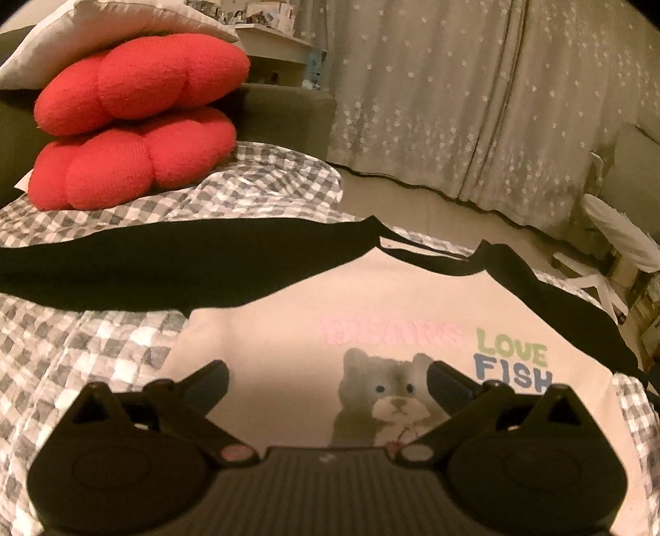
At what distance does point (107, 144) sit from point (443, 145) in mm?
1670

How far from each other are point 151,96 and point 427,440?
428mm

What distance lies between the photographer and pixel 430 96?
1363 millimetres

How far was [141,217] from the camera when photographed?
318mm

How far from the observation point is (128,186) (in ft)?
1.01

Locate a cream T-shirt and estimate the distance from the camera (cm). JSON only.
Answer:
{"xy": [288, 330], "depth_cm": 20.2}

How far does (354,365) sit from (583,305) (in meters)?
0.32

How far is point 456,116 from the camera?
4.570 ft

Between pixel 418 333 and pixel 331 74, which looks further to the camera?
pixel 331 74

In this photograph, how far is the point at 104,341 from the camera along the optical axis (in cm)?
17.2

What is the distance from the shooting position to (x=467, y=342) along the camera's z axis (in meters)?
0.23

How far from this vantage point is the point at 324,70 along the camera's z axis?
55.30 inches

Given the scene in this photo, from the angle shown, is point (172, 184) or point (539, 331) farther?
point (172, 184)

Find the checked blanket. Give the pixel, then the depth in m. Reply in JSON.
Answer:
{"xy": [83, 351], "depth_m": 0.162}

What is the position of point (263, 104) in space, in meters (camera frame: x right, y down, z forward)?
(-0.115, -0.342, 0.482)

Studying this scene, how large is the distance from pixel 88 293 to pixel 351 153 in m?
1.71

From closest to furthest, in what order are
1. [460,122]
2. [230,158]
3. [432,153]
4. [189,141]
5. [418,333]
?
[418,333]
[189,141]
[230,158]
[460,122]
[432,153]

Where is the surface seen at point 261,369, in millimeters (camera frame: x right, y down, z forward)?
(-39, 46, 178)

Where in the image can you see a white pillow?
(103,29)

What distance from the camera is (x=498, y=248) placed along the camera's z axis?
12.49 inches
